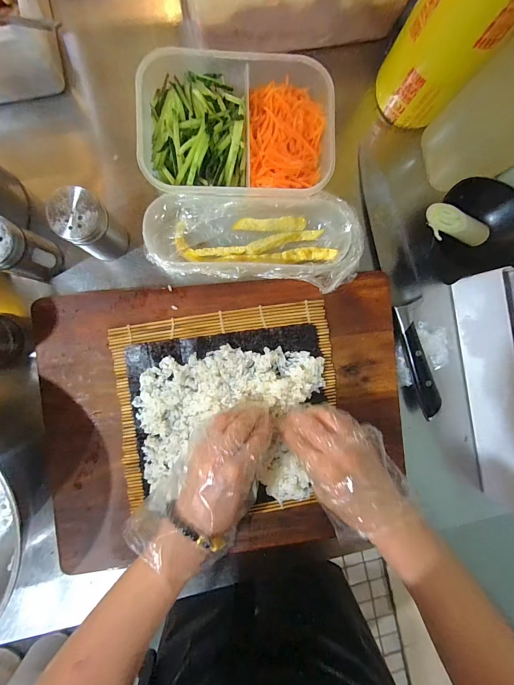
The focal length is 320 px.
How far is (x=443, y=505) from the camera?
0.652 meters

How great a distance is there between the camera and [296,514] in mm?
364

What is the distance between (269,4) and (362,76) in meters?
0.136

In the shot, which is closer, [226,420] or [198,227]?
[226,420]

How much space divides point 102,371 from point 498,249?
0.472 metres

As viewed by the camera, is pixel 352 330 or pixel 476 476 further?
pixel 476 476

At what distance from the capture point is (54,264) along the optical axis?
34.3 centimetres

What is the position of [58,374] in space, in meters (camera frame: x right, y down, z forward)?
(-0.211, 0.035, 0.336)

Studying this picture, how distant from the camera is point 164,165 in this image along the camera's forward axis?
1.128 ft

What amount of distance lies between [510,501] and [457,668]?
0.179m

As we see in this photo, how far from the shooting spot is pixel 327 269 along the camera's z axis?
1.100 ft

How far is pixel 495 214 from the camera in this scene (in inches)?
14.58

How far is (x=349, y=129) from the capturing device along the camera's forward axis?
1.374ft

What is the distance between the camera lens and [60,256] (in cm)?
35.1

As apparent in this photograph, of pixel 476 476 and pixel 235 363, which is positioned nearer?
pixel 235 363

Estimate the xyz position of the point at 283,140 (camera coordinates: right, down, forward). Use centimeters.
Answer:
(2.9, -22.1, 34.6)

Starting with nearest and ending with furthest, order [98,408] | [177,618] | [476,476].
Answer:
1. [98,408]
2. [476,476]
3. [177,618]

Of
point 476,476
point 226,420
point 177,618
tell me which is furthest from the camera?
point 177,618

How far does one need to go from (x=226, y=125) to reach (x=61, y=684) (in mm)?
508

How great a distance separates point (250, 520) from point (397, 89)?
507 mm

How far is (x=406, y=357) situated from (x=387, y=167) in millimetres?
248

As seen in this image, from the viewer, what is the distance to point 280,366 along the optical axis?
1.155 feet

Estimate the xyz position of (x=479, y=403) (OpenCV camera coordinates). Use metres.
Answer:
(0.271, 0.074, 0.384)
